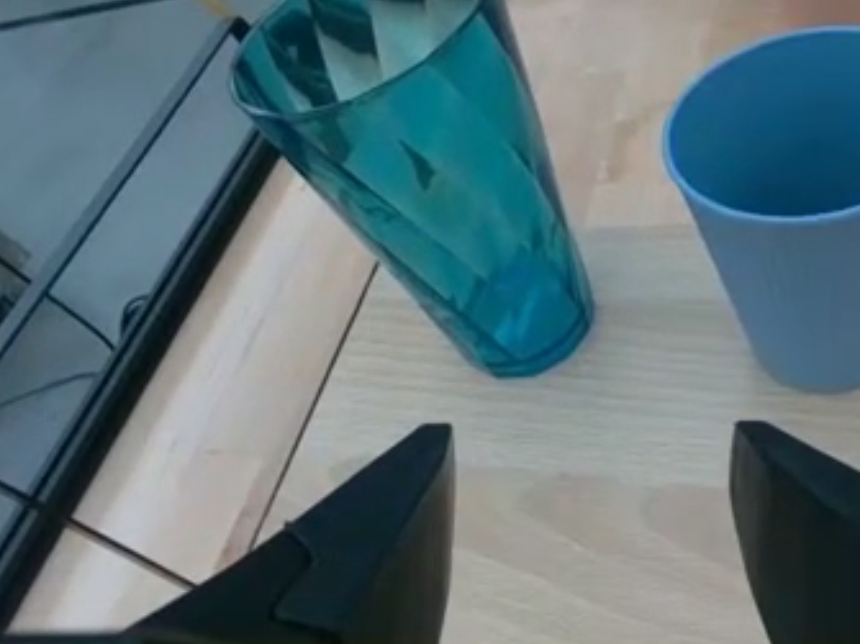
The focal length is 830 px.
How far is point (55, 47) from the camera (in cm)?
320.8
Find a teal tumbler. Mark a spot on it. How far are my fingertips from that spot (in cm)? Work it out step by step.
Where the fingertips would meet: pixel (597, 467), depth: about 11.0 cm
Teal tumbler: pixel (406, 32), depth: about 29.1 cm
Ahead = object depth - fingertip depth = 29.1 - 11.0 = 18.1 cm
Right of the fingertips: about -5.0 cm
Down from the fingertips: about -12.1 cm
Straight-line distance = sqrt(ahead^2 + right^2 + down^2) = sqrt(18.1^2 + (-5.0)^2 + (-12.1)^2) = 22.3 cm
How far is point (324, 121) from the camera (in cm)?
23.1
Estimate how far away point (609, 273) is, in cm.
36.9
